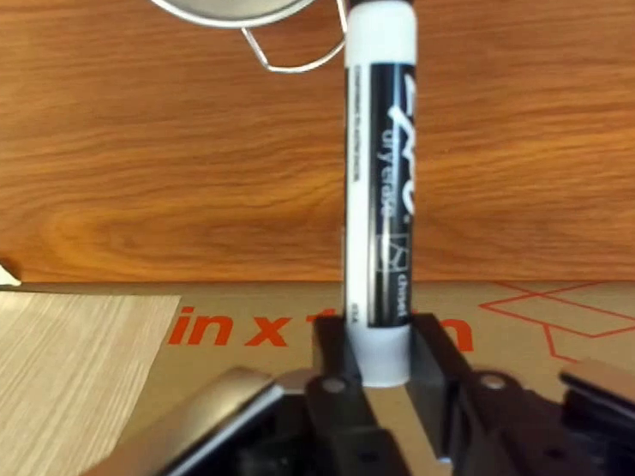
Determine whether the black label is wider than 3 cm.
No
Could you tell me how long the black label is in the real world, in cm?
6.3
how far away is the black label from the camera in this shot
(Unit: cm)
14.8
